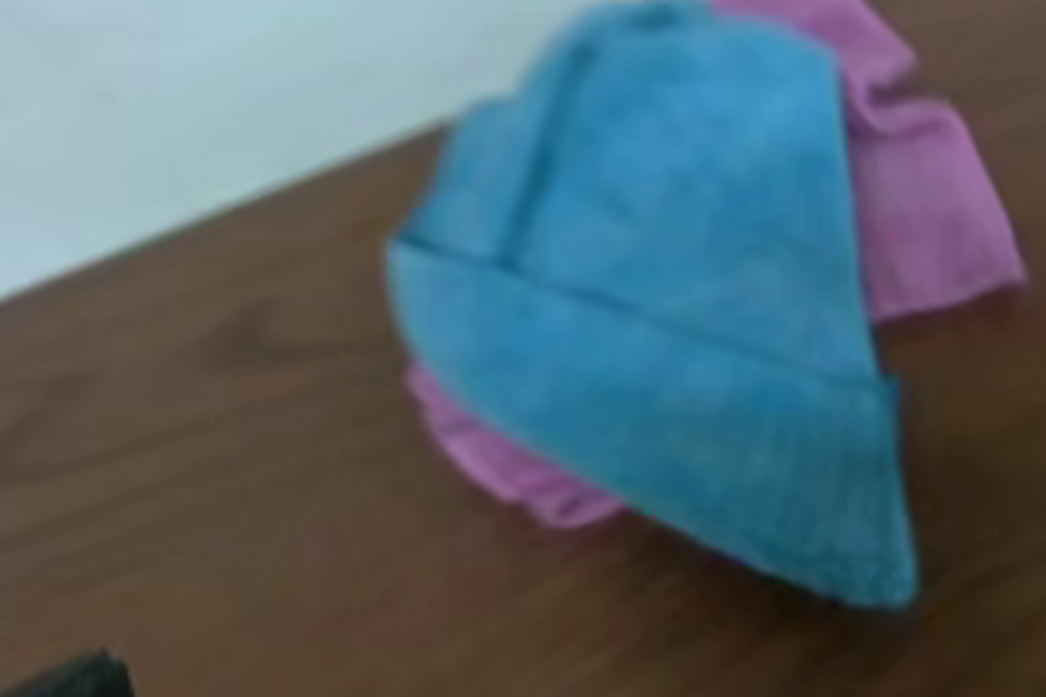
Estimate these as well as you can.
width of the blue cloth located at <625, 273> in scene (mm) = 135
distance from camera to the blue cloth located at <625, 273> (mm) = 317
